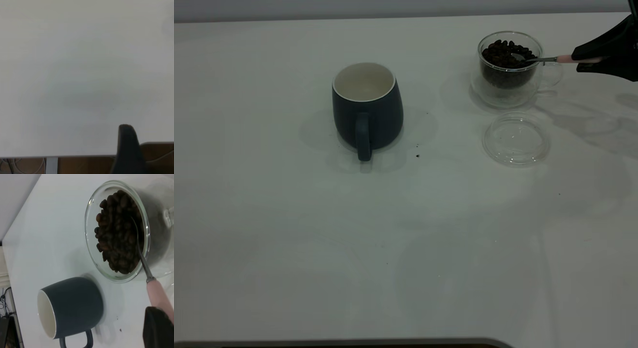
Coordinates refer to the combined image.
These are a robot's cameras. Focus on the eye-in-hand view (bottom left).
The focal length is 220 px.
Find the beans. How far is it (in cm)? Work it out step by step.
Position in the image: (116, 235)
Opposite edges: (113, 193), (125, 274)
Size in the image = sqrt((125 - 113)**2 + (274 - 193)**2) = 82 px
True size ~ 7.2 cm
Distance = focal length * true size / size in the image = 220 * 7.2 / 82 = 19.3 cm
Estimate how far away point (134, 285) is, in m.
0.29
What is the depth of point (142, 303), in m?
0.29
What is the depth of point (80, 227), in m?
0.38
